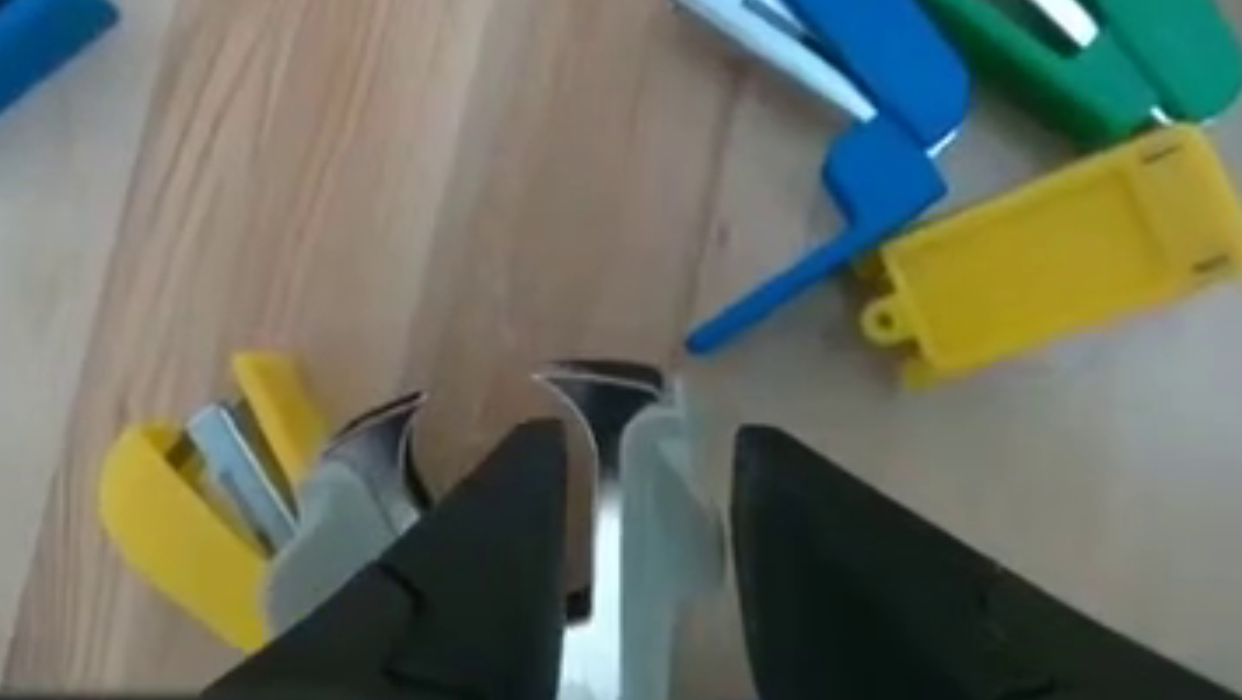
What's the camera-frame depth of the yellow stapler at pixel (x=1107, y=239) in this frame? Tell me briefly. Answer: The camera is 5in from the yellow stapler at pixel (x=1107, y=239).
